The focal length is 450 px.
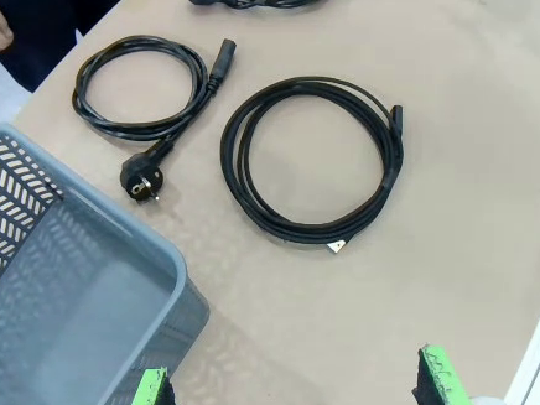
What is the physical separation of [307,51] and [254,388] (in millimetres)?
346

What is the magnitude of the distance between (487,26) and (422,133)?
0.646ft

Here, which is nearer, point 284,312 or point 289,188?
point 284,312

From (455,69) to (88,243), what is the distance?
0.423 meters

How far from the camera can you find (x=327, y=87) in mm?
437

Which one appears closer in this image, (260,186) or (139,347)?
(139,347)

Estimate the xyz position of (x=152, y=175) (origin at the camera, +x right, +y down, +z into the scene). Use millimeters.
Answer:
(-106, -26, 397)

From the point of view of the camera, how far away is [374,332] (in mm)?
357

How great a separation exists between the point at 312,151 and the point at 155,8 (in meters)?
0.285

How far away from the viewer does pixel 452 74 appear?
452 millimetres

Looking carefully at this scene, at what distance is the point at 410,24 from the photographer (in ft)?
1.582

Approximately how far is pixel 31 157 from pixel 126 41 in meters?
0.223

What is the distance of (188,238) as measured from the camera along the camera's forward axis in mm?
398

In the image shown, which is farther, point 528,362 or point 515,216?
point 528,362

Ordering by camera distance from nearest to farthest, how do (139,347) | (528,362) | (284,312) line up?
1. (139,347)
2. (284,312)
3. (528,362)

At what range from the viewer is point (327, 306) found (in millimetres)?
368

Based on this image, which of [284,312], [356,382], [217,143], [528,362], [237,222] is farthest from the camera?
[528,362]

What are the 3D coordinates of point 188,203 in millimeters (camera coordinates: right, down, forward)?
(-75, 0, 411)

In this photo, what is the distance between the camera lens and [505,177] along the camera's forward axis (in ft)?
1.322

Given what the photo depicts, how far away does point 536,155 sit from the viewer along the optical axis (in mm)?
411

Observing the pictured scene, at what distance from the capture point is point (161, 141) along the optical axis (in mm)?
424

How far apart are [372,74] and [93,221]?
319mm

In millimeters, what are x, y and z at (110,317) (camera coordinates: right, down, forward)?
(-145, 101, 376)
